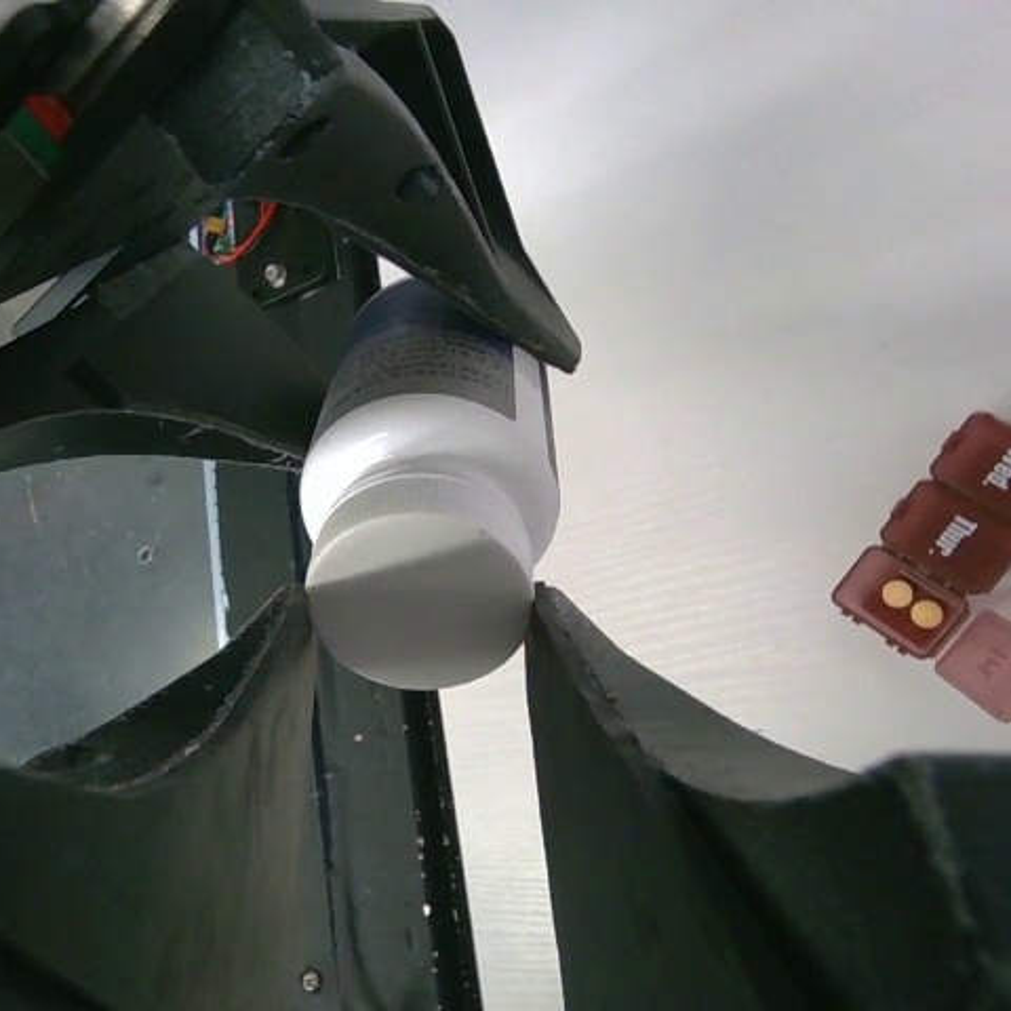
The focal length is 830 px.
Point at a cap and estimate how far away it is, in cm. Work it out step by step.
Position in the image: (418, 580)
Endpoints: (308, 583), (531, 583)
Apparent size = 531 - 308 = 223 px
Actual size ≈ 3.7 cm
Distance = focal length × actual size / apparent size = 830 × 3.7 / 223 = 13.8 cm
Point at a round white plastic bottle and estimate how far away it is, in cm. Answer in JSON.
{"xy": [428, 489], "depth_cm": 13.4}
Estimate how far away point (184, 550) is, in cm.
52.3
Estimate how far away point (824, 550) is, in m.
0.329
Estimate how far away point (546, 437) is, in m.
0.161
